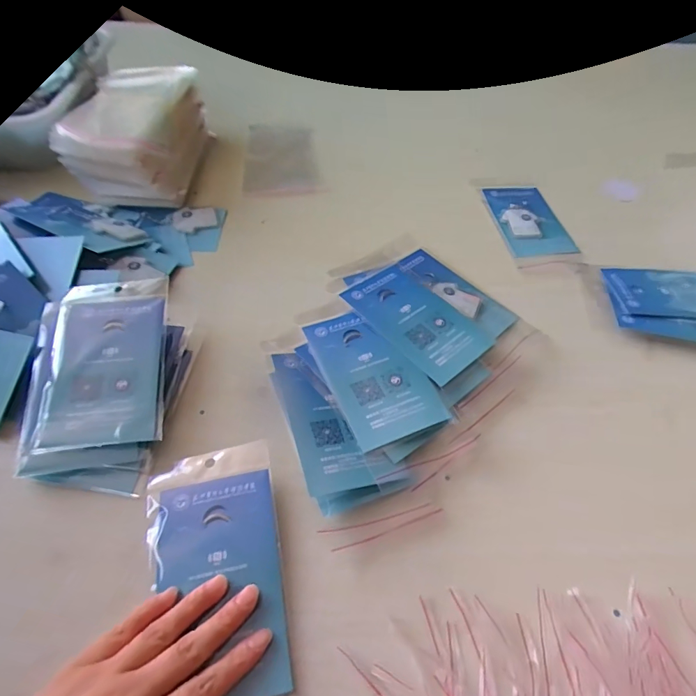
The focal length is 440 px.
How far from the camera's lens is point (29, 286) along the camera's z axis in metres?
0.421

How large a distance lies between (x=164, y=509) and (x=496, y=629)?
24.0 cm

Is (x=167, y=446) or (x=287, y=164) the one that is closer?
(x=167, y=446)

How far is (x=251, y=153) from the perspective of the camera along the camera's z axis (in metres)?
0.644

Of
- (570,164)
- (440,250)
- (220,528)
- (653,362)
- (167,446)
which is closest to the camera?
(220,528)

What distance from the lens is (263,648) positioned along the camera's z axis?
26.4 cm

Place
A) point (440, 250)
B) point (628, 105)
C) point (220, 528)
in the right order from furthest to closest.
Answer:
point (628, 105)
point (440, 250)
point (220, 528)

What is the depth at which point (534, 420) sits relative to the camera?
15.03 inches

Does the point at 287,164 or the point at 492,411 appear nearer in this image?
the point at 492,411

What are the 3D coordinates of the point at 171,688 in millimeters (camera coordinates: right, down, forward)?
(-97, 187, 241)

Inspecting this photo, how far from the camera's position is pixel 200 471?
0.334 m

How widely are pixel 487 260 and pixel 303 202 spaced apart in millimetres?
253

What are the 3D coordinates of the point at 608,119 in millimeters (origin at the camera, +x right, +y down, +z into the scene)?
(635, -557, 1072)

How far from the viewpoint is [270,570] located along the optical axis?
0.293m

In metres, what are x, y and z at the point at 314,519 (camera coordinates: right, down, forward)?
(-0.023, 0.118, 0.301)

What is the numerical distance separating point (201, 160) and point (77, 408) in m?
0.425

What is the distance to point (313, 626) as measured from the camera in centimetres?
27.5

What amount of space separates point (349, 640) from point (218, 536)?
4.27 inches

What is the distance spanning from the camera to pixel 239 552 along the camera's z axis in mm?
299

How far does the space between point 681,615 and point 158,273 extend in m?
0.518

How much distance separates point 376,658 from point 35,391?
1.062 feet

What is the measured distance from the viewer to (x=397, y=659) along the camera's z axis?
269 mm
